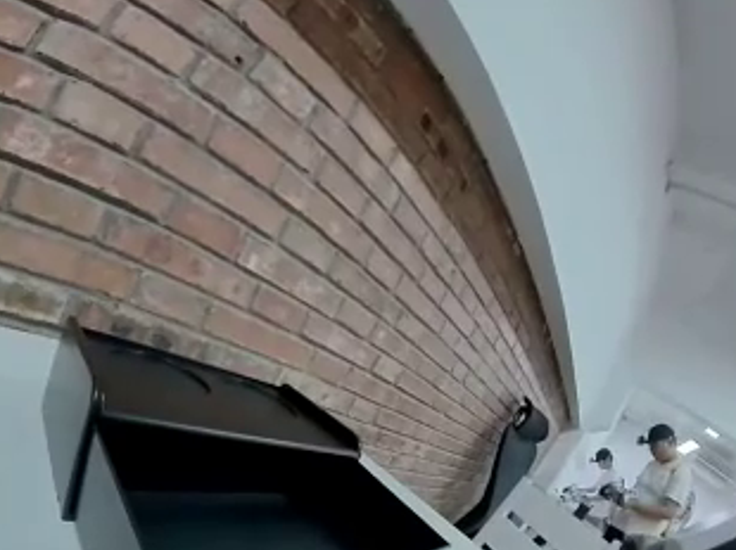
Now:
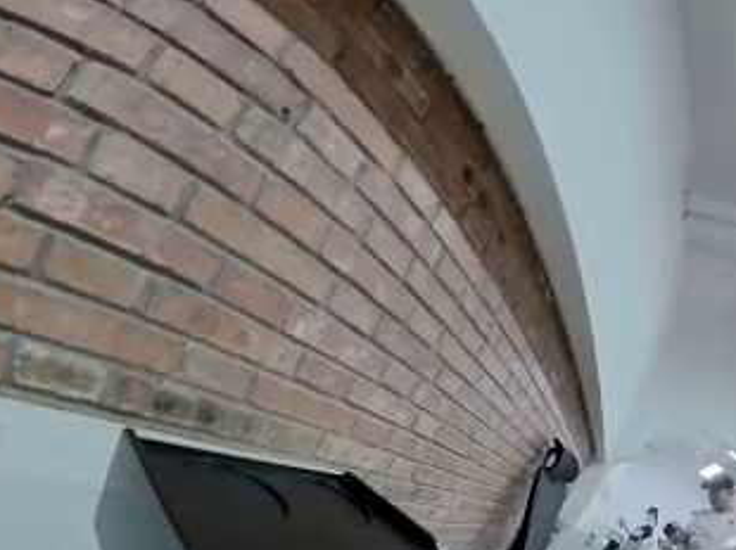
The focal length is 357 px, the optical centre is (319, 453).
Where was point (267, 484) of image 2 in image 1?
[195, 376]
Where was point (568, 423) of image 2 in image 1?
[540, 384]
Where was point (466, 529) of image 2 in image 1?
[433, 482]
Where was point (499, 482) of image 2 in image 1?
[468, 436]
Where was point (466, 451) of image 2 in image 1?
[431, 400]
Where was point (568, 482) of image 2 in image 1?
[537, 442]
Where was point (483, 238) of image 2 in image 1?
[443, 185]
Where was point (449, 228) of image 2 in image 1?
[407, 173]
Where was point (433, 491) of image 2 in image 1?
[396, 438]
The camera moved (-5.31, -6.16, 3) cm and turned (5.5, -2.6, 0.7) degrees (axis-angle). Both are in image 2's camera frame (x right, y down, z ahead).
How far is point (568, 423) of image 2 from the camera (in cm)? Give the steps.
Same point in image 1: (540, 384)
Lens distortion: too large to triangulate
Depth ≈ 169.7 cm
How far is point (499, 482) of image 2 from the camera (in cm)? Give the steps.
Same point in image 1: (468, 436)
Lens distortion: too large to triangulate
Depth ≈ 137.9 cm
